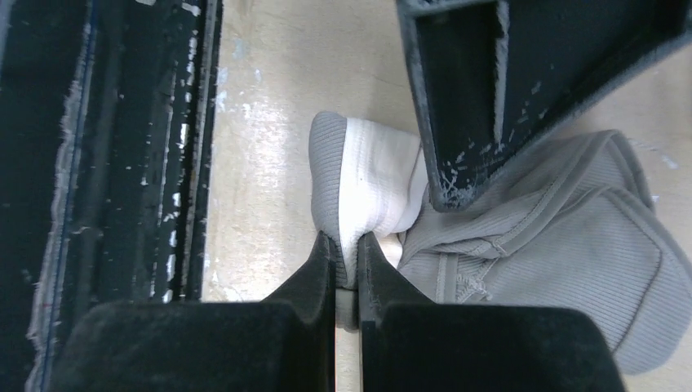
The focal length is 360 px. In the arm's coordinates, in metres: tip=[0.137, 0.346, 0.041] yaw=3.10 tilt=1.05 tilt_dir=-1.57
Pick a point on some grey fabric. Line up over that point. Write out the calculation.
Grey fabric: at (561, 242)
Going straight down, the gripper lands at: (355, 242)
Gap right in the picture ~ 0.097 m
Gap up in the picture ~ -0.002 m
Picture right, in the arm's axes = (cos(yaw), sin(yaw)) = (cos(3.10), sin(3.10)) = (-0.999, 0.042)
Picture up, in the arm's axes = (-sin(yaw), cos(yaw)) = (-0.042, -0.999)
Move = gap right * picture right + gap up * picture up = 0.097 * (-0.999, 0.042) + (-0.002) * (-0.042, -0.999) = (-0.097, 0.006) m
Target = tip + move = (0.137, 0.346) + (-0.097, 0.006) = (0.040, 0.352) m
Distance to move = sqrt((-0.097)**2 + 0.006**2) = 0.097 m
Lined up before moving (within 0.02 m)? 0.097 >= 0.02, so no
